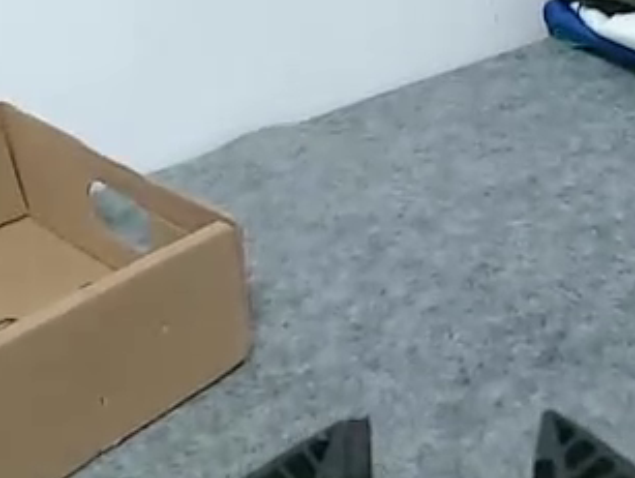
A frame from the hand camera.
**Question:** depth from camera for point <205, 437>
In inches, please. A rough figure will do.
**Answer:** approx. 14 in

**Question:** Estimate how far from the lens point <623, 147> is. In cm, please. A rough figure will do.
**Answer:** approx. 55 cm

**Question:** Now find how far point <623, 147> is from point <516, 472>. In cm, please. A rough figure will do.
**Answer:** approx. 28 cm

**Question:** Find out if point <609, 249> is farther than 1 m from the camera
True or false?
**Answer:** false

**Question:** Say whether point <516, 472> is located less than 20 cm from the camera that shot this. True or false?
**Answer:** false

